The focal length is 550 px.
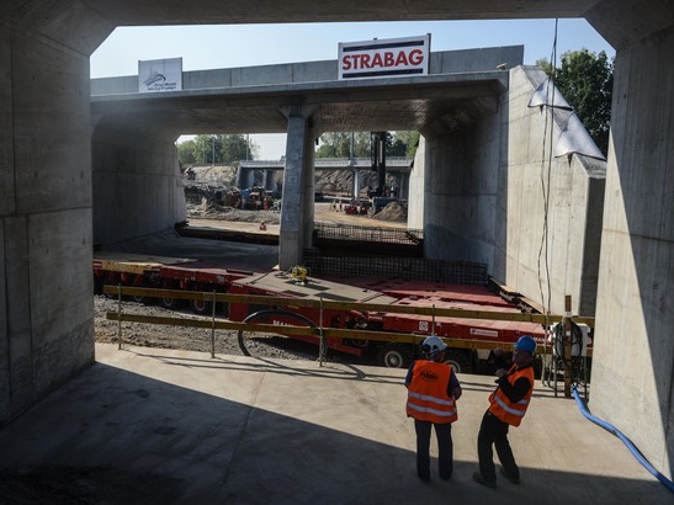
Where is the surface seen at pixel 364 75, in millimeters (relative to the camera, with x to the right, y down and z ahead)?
(938, -6075, 18840)

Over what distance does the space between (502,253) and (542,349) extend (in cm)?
792

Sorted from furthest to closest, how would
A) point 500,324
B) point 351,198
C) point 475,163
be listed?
point 351,198, point 475,163, point 500,324

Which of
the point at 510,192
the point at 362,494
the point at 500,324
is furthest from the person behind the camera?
the point at 510,192

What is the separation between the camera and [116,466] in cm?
563

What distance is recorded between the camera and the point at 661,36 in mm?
5856

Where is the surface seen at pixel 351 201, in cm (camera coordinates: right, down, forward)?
(190, -649, 6966)

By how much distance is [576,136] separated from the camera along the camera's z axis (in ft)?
37.4

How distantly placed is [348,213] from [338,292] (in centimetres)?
4866

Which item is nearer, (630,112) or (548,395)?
(630,112)

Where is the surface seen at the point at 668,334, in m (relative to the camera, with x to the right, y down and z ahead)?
(3.37, 0.83, 5.48)

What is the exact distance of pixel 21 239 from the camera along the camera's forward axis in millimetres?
6581

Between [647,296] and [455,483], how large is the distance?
295 cm

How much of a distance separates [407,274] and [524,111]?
22.3 ft

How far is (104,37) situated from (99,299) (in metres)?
12.1

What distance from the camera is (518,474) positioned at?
18.0 ft

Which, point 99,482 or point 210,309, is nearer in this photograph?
point 99,482

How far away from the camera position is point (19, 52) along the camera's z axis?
649cm

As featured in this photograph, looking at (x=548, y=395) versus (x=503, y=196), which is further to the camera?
(x=503, y=196)

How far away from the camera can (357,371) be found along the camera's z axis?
345 inches

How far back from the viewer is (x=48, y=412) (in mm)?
6838

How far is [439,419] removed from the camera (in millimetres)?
5282

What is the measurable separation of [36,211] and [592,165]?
378 inches
